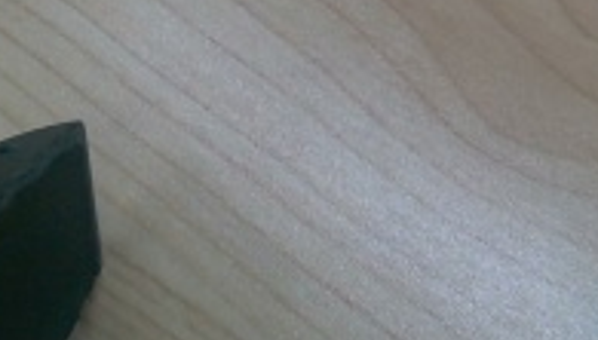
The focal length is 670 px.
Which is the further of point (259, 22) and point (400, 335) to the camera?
point (259, 22)

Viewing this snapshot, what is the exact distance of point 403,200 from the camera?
0.333ft

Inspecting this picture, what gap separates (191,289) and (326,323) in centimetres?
2.0

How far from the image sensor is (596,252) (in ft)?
0.315

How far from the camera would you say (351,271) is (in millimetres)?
98

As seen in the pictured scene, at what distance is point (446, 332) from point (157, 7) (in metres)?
0.073

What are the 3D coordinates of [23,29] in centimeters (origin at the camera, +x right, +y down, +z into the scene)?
(-4.8, -2.5, 11.9)

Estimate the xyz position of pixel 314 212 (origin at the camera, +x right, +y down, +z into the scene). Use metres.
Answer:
(0.003, 0.006, 0.102)

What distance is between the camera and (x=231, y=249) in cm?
10.1

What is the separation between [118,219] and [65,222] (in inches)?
0.93

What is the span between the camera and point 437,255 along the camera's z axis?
9.8 centimetres

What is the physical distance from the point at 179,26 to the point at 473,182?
0.186 ft

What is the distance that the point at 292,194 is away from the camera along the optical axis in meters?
0.103

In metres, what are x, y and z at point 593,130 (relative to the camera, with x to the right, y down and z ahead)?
(0.047, -0.006, 0.103)

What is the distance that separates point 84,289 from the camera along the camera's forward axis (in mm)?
95

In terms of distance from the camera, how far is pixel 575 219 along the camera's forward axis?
98 mm

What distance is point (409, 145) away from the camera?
0.105 metres
